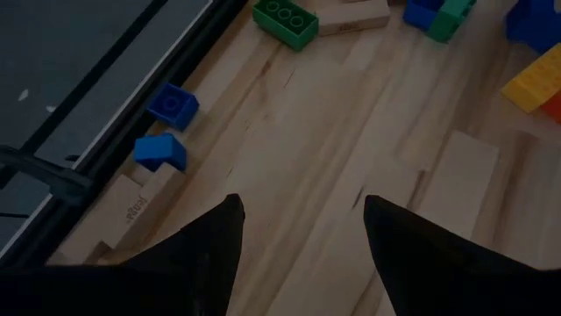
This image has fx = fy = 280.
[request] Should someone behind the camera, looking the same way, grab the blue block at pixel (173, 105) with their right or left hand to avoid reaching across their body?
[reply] left
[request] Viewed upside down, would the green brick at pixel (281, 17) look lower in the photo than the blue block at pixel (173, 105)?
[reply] yes
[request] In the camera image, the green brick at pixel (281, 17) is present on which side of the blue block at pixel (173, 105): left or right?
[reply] right
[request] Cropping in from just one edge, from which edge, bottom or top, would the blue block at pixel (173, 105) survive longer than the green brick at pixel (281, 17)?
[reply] top
